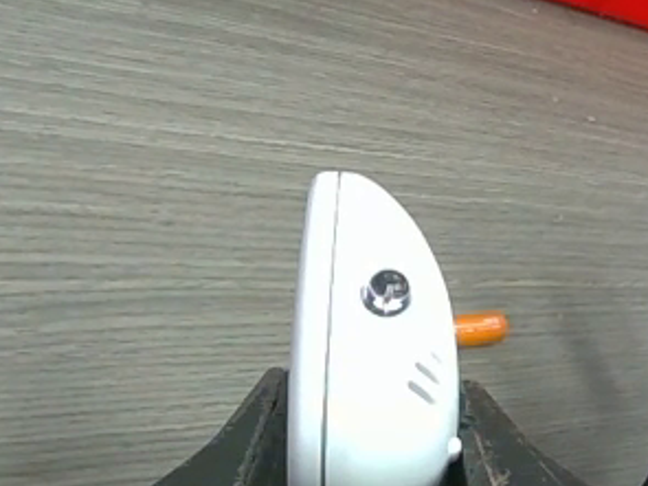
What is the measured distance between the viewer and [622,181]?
0.376m

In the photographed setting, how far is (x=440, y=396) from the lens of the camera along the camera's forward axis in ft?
0.317

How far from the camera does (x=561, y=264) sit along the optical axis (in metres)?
0.324

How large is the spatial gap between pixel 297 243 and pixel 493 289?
0.250 ft

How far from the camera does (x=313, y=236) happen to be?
10.0 cm

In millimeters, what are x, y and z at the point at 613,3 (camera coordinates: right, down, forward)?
(146, -120, 428)

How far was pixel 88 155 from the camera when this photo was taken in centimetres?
24.5

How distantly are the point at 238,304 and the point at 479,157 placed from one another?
0.435ft

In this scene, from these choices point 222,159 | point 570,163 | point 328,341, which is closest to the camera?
point 328,341

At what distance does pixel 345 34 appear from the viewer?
1.084 ft

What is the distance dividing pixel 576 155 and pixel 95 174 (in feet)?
0.698

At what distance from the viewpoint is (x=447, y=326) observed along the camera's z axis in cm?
10.0

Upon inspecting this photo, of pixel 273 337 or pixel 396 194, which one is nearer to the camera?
pixel 273 337

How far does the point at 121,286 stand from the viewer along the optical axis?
22.8cm

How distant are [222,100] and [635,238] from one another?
7.33 inches

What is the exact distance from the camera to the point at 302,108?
29.7 centimetres

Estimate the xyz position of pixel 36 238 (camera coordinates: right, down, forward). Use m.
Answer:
(-0.072, -0.001, 0.224)

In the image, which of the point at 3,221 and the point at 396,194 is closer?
the point at 3,221

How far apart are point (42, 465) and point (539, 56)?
0.289 m

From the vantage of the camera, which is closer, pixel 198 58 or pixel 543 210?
pixel 198 58

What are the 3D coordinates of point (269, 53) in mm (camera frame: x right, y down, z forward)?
(-18, -64, 304)

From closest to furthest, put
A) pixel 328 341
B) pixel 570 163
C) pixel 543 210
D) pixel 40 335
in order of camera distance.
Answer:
pixel 328 341 < pixel 40 335 < pixel 543 210 < pixel 570 163
